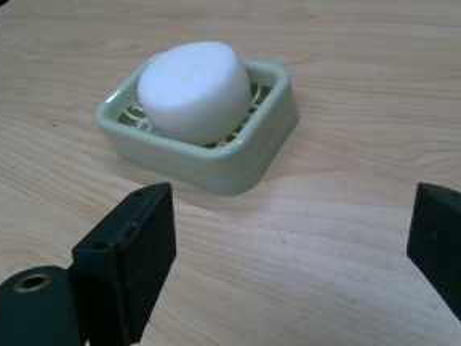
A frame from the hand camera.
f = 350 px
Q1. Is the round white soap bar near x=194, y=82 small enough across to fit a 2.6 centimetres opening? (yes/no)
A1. No

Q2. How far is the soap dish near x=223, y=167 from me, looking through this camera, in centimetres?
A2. 18.9

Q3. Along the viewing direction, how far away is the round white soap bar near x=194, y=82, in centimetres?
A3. 19.2

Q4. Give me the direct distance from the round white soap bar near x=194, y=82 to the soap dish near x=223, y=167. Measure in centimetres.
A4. 5.0

